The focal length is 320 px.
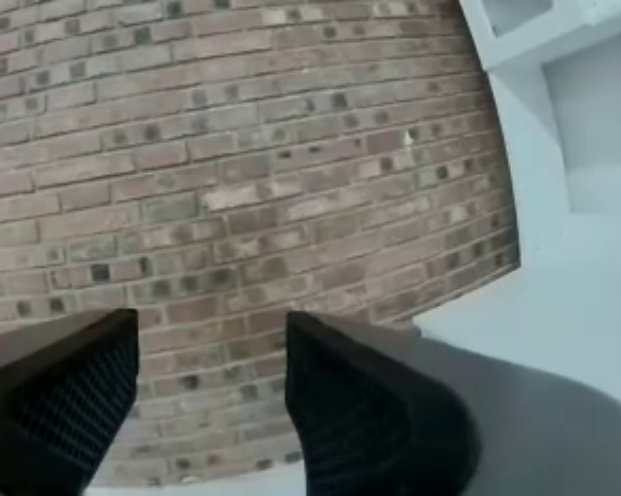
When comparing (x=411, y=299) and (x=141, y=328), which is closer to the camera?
(x=141, y=328)

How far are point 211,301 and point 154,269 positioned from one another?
0.483 feet

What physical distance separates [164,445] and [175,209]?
1.984 feet

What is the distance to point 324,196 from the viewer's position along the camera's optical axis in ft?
2.52

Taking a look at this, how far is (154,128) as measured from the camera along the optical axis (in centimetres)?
60.2

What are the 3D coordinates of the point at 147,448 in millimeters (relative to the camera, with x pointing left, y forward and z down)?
(367, 729, 532)

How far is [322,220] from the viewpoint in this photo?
30.49 inches

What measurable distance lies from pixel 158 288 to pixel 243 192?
0.29 m

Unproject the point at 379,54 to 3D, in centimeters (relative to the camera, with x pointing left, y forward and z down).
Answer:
(-20.7, 76.8, -48.8)

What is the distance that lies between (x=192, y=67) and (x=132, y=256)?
17.84 inches

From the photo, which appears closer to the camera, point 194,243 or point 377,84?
point 194,243

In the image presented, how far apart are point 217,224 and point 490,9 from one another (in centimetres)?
84.4

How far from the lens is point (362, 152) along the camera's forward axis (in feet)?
2.58

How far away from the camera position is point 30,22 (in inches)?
17.21

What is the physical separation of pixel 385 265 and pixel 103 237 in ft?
2.22

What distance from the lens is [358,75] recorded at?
75.4cm

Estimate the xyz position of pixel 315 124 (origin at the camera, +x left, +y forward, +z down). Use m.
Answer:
(-0.022, 0.732, -0.285)

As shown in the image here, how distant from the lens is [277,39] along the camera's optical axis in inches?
26.20

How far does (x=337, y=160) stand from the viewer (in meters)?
0.77

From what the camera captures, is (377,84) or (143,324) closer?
(143,324)

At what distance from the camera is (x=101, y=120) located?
1.822 ft
